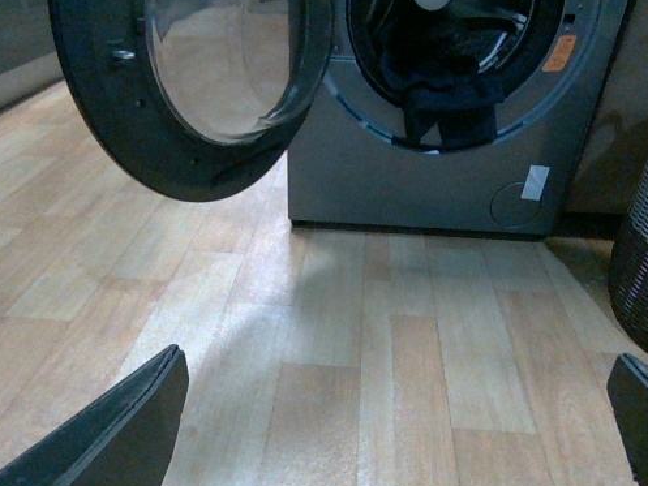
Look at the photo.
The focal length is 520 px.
Can you measure the spot at 346,288 to the spot at 324,21 (centimetres)?
48 centimetres.
Estimate, in the real 3D scene, the distance from the spot at 355,90 to the spot at 73,302. In centimetres, please.
65 centimetres.
Which is nearer to the camera, would you say: the spot at 222,332 or the spot at 623,391?
The spot at 623,391.
From the camera, how far is the spot at 73,302 (centimetres)?
96 centimetres.
What's the range from the camera to the spot at 346,288 (centimetres)?
103 centimetres.
distance from the spot at 222,332 to the spot at 381,270 (centimetres)?
36 centimetres.
how far away is the spot at 381,270 from the camera in this shot
In centimetres, please.
108 centimetres.
